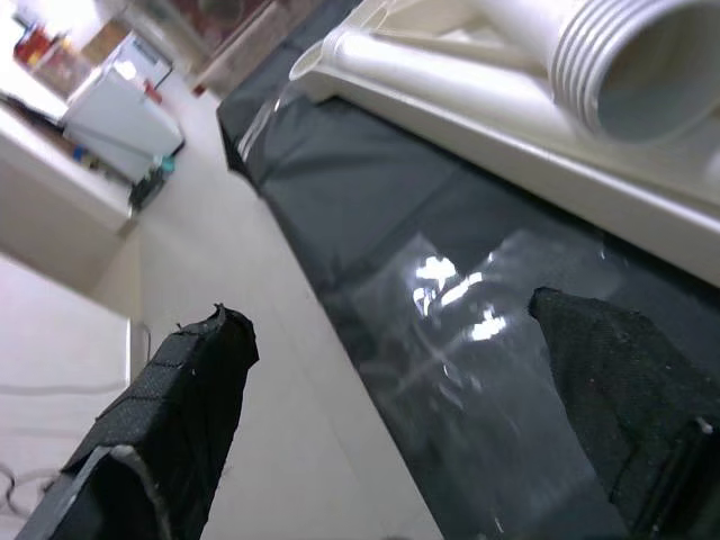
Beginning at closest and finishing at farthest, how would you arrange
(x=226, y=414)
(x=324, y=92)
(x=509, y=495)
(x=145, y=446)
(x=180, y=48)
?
(x=145, y=446), (x=226, y=414), (x=509, y=495), (x=324, y=92), (x=180, y=48)

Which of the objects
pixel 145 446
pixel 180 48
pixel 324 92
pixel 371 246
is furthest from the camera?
pixel 180 48

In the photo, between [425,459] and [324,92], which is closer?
[425,459]

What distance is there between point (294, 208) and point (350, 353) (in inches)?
6.43

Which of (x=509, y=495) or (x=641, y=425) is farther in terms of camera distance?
(x=509, y=495)

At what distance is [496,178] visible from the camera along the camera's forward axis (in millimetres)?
244

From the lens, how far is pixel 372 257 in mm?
270

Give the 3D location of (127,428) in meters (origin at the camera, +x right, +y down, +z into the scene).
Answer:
(-0.033, 0.022, 0.063)

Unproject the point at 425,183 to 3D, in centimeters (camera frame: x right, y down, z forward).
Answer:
(3.8, -5.2, 27.8)

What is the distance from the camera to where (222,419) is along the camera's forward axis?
0.084 metres

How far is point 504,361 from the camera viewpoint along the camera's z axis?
0.595 ft

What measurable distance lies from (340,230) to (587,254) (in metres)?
0.164

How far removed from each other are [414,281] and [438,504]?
0.107m

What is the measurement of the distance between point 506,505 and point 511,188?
0.486 ft

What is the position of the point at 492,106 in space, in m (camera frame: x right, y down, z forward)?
(0.064, -0.081, 0.226)

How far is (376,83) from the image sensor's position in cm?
33.4

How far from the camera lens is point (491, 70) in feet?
0.791

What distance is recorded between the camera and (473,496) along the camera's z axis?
0.160 metres

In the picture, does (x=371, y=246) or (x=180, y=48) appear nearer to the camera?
(x=371, y=246)

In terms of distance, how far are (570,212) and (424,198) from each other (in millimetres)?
92

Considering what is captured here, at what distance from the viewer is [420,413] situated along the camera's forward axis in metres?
0.192

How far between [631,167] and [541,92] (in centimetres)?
5.9

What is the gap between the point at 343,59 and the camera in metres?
0.374
